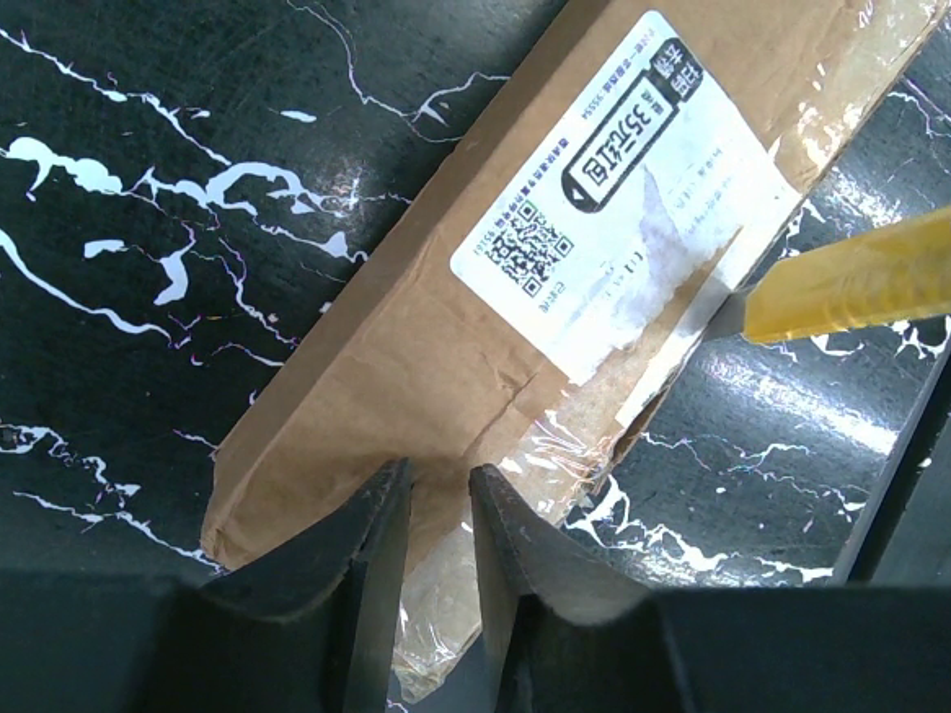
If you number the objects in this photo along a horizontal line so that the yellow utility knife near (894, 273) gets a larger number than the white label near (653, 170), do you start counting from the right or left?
Left
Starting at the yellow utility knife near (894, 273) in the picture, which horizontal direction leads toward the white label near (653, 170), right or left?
Left
